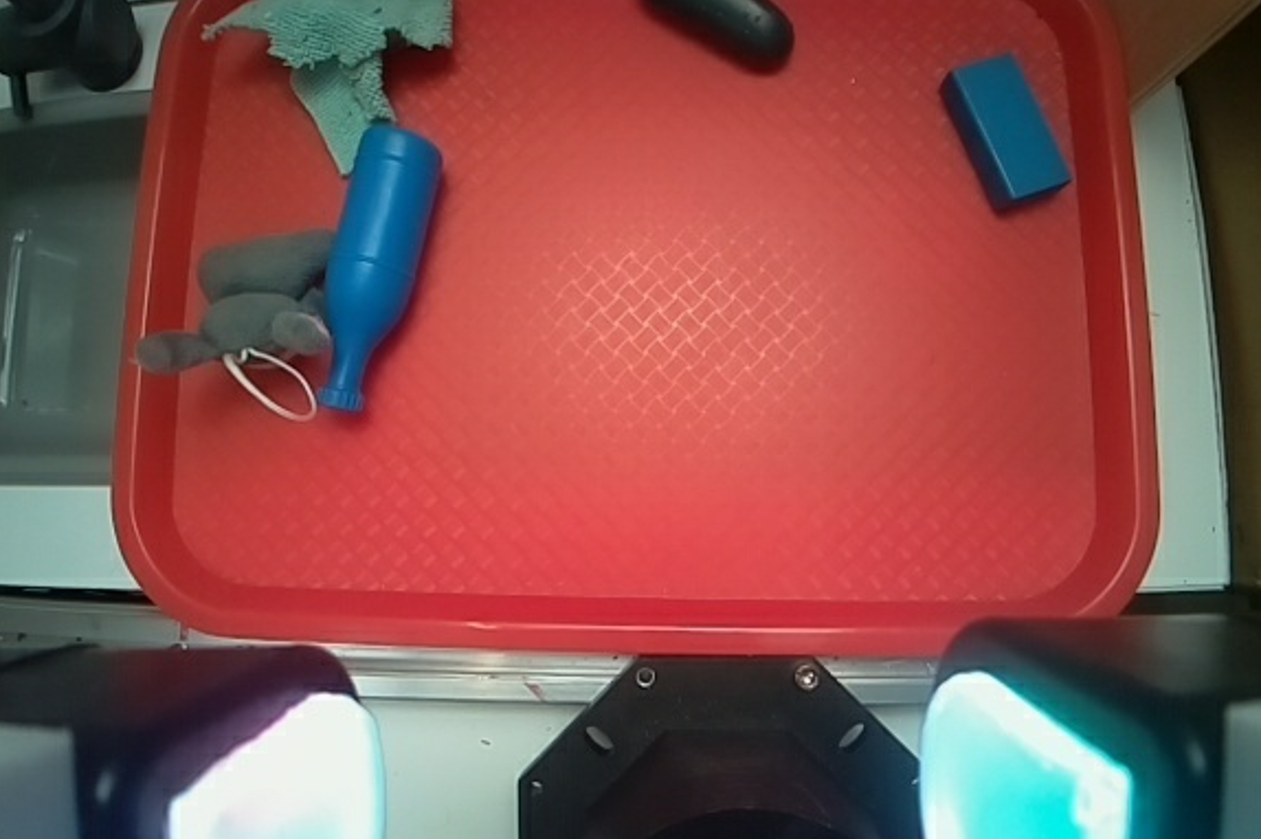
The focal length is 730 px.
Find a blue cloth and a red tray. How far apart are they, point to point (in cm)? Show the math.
Blue cloth: at (343, 40), depth ~ 28.7 cm
Red tray: at (677, 554), depth ~ 29.5 cm
Gap across the image ~ 25.0 cm
Depth gap = 29.5 - 28.7 = 0.8 cm
Straight-line distance = sqrt(gap across the image**2 + depth gap**2) = sqrt(25.0**2 + 0.8**2) = 25.0 cm
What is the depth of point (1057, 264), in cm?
30.2
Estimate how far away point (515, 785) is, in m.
0.289
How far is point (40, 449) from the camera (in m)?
0.311
